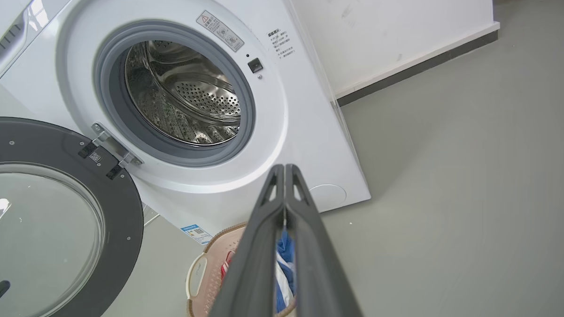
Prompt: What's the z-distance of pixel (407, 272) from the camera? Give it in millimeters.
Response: 512 mm.

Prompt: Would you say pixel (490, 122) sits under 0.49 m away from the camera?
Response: No.

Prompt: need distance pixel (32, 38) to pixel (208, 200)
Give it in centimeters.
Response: 50.8 cm.

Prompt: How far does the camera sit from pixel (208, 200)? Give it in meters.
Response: 0.677 m.

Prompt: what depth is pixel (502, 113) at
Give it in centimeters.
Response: 67.1 cm.

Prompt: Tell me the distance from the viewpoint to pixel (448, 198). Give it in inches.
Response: 22.9 in.

